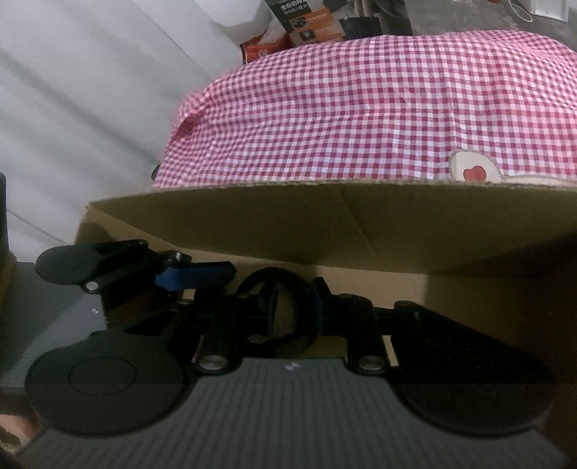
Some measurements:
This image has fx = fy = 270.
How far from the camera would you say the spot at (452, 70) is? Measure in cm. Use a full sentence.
The spot at (452, 70) is at a depth of 18.0 centimetres.

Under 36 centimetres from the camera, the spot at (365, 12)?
No.

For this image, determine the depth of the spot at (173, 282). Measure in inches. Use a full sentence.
From where the picture was taken, the spot at (173, 282) is about 6.5 inches away.

